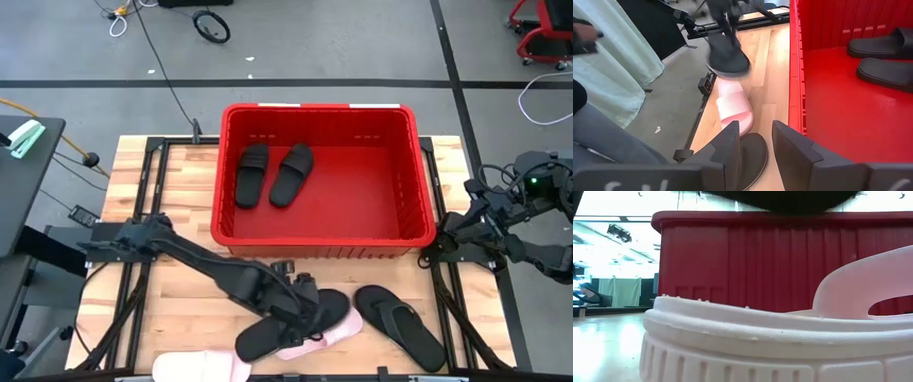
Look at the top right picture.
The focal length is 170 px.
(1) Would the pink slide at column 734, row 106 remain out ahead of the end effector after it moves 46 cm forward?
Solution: no
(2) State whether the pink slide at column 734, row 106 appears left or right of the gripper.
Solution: left
